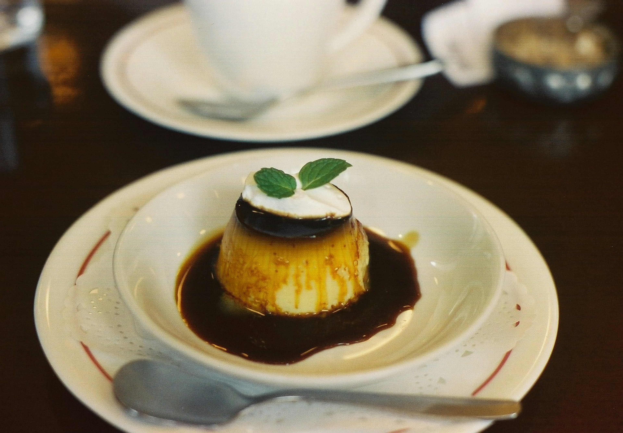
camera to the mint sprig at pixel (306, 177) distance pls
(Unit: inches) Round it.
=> 15 in.
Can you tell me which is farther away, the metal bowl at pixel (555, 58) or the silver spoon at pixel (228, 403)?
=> The metal bowl.
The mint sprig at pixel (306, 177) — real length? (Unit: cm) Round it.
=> 4 cm.
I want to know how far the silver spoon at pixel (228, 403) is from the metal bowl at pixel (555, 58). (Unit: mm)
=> 349 mm.
